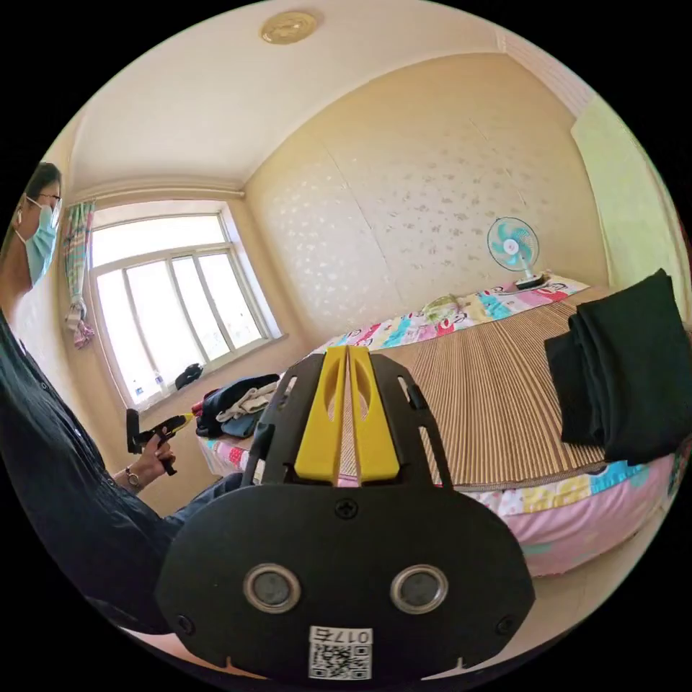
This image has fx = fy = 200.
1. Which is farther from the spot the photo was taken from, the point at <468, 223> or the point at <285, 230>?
The point at <285, 230>
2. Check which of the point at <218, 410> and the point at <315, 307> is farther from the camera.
The point at <315, 307>
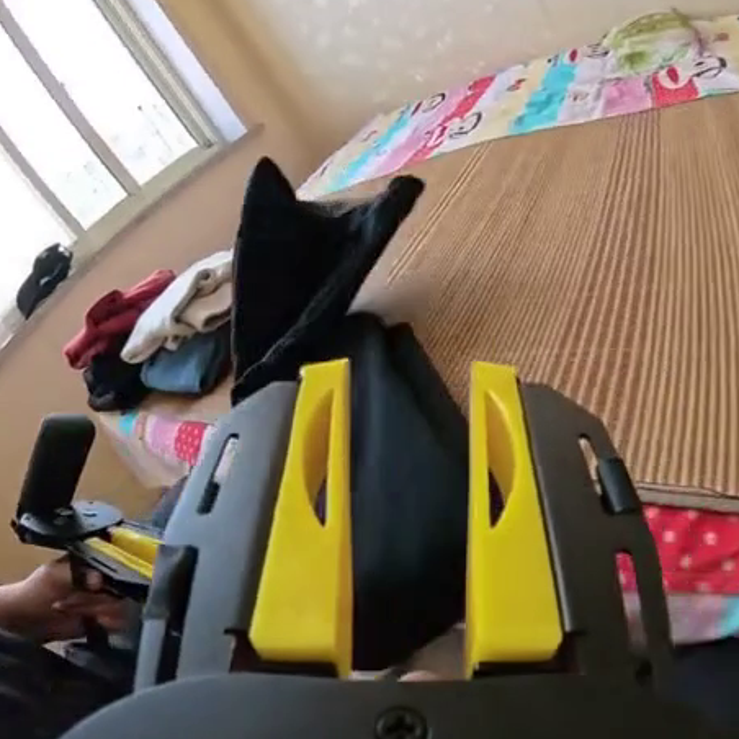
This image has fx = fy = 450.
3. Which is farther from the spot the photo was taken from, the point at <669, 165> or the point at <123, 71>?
The point at <123, 71>
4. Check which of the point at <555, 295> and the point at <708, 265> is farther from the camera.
The point at <555, 295>
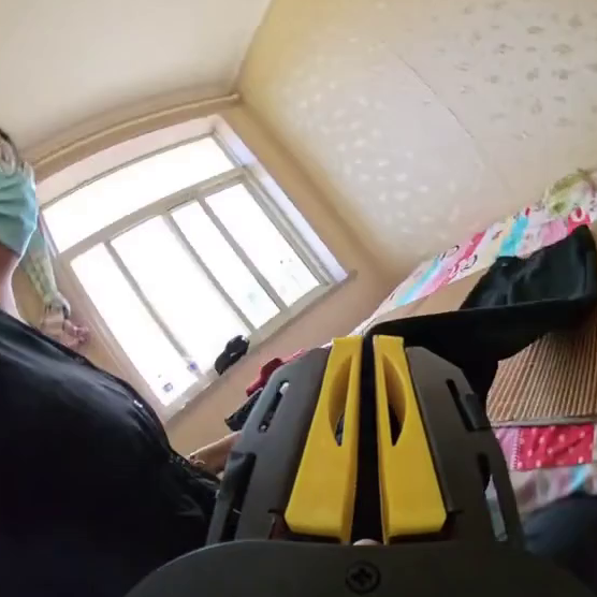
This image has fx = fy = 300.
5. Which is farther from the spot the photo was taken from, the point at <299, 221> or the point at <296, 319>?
The point at <299, 221>
